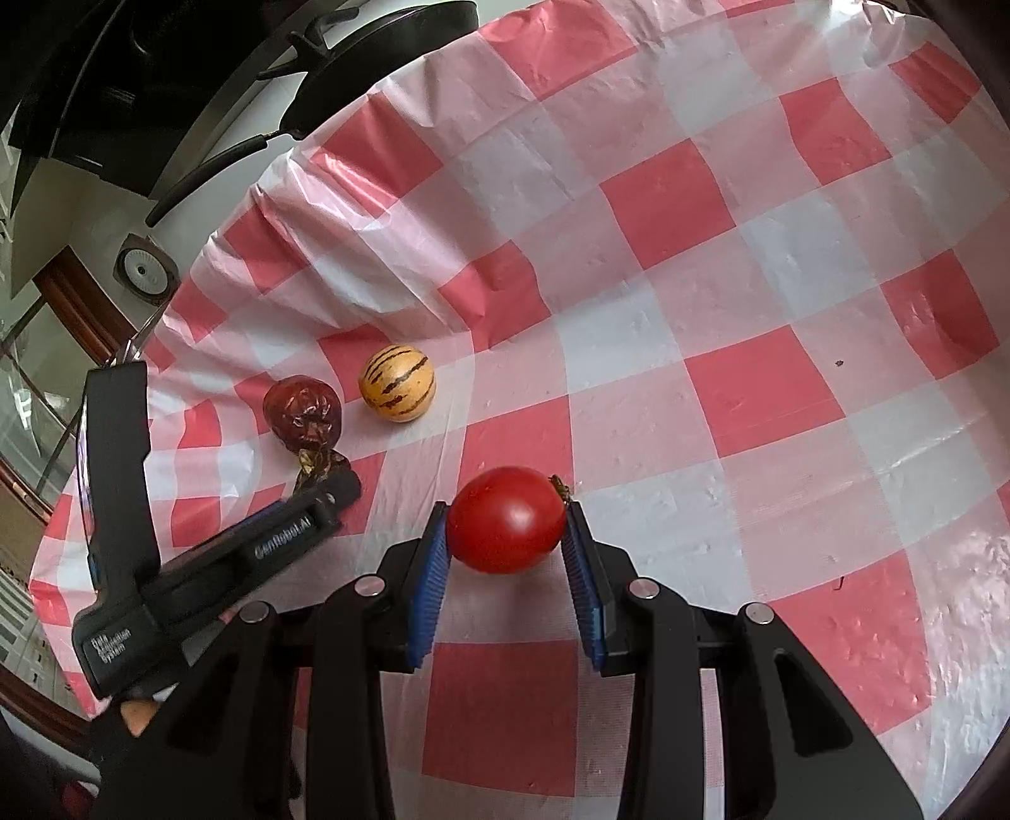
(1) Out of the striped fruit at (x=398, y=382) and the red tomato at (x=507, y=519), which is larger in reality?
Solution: striped fruit
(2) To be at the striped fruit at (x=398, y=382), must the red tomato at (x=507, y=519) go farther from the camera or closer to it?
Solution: farther
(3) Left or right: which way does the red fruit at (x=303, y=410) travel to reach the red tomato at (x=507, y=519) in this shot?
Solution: right
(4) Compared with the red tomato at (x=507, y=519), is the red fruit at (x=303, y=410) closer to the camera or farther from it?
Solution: farther
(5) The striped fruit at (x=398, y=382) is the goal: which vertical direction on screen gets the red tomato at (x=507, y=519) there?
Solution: up
